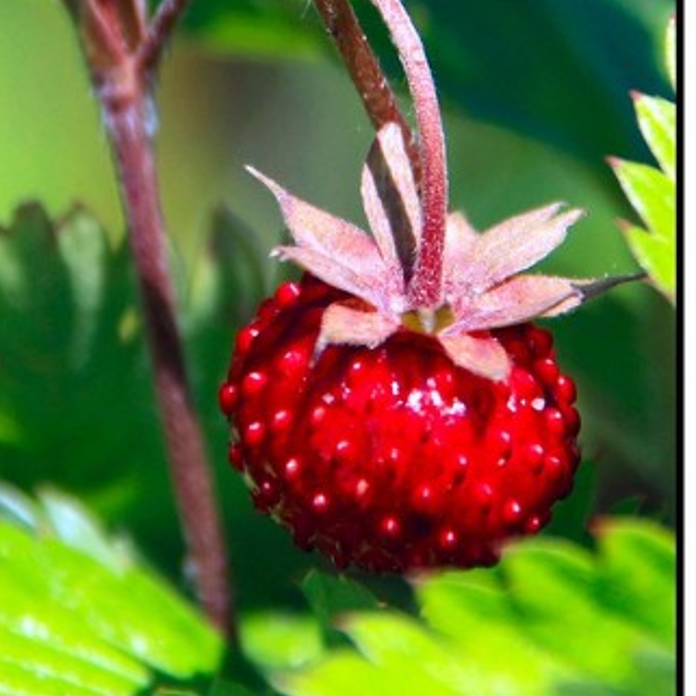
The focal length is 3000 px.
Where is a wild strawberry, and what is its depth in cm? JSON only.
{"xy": [408, 384], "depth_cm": 10.1}
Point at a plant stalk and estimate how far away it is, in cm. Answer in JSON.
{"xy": [116, 35], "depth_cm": 11.3}
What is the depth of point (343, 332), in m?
0.10
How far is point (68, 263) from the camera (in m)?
0.13
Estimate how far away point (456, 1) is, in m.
0.15
